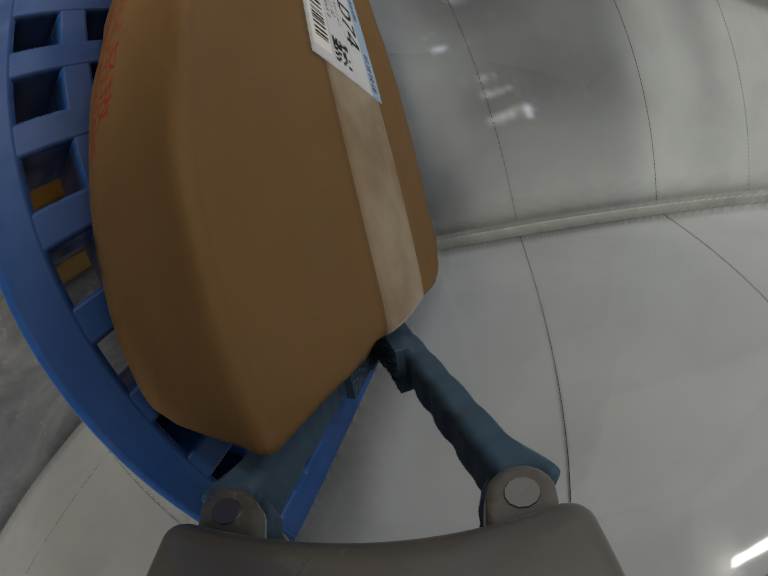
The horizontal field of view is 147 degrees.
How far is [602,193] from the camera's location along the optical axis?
16.33 inches

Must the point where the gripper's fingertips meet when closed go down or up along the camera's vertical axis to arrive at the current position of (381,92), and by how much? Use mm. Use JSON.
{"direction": "up", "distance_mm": 146}

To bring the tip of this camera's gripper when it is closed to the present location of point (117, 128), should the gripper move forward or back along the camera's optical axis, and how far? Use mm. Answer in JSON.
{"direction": "back", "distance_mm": 125}

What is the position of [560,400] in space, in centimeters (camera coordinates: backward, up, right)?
(-19.7, -8.9, 14.0)

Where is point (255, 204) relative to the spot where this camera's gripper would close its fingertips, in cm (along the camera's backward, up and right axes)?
(11.6, 4.6, -2.3)

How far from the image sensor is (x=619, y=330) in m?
0.224

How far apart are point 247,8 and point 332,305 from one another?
0.312 feet

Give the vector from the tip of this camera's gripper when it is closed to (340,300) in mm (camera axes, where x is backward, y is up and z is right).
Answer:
(89, 25, -7)

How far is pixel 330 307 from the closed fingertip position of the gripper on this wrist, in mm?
97

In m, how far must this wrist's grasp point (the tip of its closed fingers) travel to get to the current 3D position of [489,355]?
0.149

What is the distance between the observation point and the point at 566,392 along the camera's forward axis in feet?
0.653

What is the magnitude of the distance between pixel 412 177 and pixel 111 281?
16.8 centimetres

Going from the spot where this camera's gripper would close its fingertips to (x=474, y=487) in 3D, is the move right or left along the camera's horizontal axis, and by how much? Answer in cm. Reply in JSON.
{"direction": "right", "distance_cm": 6.6}

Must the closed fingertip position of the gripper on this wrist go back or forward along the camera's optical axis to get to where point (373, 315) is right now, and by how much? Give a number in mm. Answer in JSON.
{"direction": "back", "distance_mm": 71}

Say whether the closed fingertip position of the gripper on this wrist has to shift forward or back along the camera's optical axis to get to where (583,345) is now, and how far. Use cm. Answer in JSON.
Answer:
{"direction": "forward", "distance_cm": 5.7}

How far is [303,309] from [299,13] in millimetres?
114

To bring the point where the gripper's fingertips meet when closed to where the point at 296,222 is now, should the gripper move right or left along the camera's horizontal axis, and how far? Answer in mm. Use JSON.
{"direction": "left", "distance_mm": 17}

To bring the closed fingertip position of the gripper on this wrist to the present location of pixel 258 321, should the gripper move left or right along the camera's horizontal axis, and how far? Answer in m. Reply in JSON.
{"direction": "left", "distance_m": 0.020}

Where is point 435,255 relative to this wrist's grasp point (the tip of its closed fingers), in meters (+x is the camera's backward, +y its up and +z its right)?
(-0.030, 0.051, 0.041)

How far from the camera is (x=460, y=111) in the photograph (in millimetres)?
427
